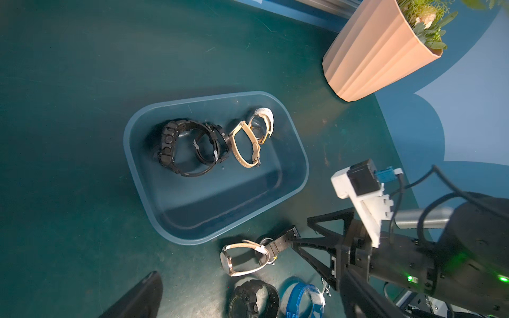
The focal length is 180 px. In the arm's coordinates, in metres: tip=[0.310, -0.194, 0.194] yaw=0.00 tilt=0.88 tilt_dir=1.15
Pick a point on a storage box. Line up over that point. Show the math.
Storage box: pixel (126, 146)
Going straight down, the gripper lands at: (194, 244)
Gap right in the image ≈ -0.087 m
Gap up in the image ≈ 0.093 m
Image right, in the arm's axes = (cos(yaw), sin(yaw)) = (cos(0.00), sin(0.00)) = (1.000, 0.000)
Image up, in the arm's axes = (-sin(yaw), cos(yaw)) = (0.000, 1.000)
Move = gap right · image right + gap up · image up = -0.087 · (1.000, 0.000) + 0.093 · (0.000, 1.000) = (-0.087, 0.093) m
Goal = tip + move = (0.310, -0.194) + (-0.087, 0.093) = (0.223, -0.101) m
Length of the move = √((-0.087)² + 0.093²) = 0.127 m
Lined up before the move (within 0.02 m)? 0.127 ≥ 0.02, so no
